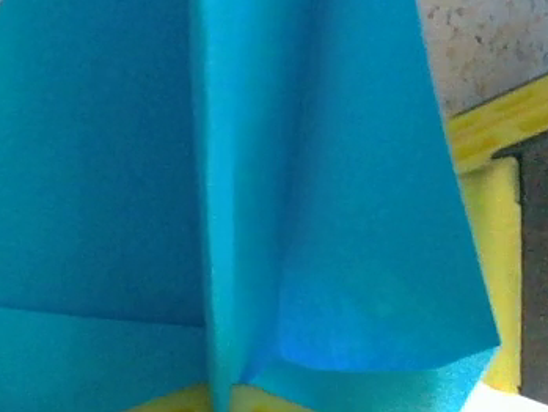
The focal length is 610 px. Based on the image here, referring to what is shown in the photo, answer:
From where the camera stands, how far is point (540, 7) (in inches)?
5.69

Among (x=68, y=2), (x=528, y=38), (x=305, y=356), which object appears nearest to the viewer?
(x=68, y=2)

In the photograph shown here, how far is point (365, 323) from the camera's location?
0.098 m

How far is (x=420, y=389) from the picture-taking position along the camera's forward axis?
9.7cm

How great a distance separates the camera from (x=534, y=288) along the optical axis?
0.292ft

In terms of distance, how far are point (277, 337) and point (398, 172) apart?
3.4cm

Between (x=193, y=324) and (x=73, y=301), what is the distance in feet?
0.062

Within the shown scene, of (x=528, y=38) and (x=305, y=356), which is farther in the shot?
(x=528, y=38)

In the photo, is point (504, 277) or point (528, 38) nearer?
point (504, 277)

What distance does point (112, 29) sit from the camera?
84 mm

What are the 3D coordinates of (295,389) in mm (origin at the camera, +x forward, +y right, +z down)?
(102, 3, 30)

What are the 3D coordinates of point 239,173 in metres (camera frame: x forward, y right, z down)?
(0.089, -0.005, -0.005)

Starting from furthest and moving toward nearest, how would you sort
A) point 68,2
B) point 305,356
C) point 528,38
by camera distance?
point 528,38
point 305,356
point 68,2

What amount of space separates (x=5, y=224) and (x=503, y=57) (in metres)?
0.111

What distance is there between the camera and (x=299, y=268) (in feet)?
0.330

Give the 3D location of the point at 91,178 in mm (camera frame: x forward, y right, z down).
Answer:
(86, -26, -4)

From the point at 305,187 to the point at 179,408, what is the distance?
0.039 metres

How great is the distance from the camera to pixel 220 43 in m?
0.082

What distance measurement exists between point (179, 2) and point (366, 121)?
33 millimetres

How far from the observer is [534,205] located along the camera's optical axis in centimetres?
8.6

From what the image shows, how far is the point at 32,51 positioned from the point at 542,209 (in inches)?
2.86

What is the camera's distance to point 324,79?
0.318ft
